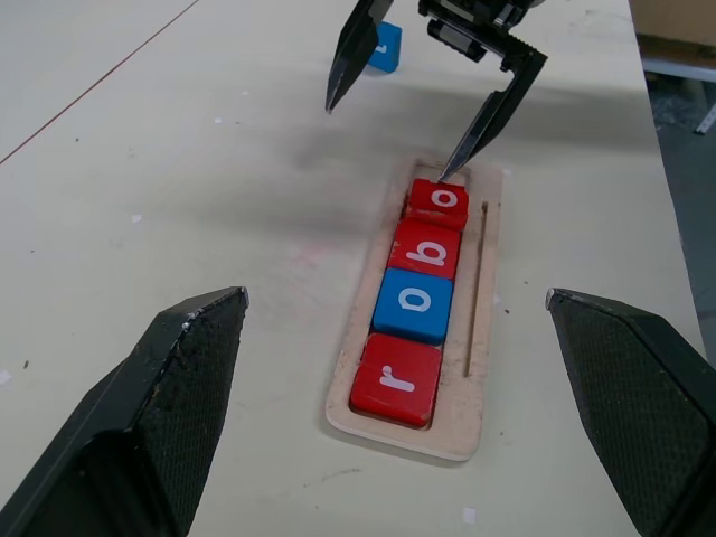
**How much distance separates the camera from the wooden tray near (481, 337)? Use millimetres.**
178 millimetres

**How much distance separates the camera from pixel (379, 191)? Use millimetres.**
230 millimetres

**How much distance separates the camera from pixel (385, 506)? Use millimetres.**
141 millimetres

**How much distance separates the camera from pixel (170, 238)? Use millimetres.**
201 millimetres

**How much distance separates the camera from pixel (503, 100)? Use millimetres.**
201 millimetres

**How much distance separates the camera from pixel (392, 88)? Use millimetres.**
291 millimetres

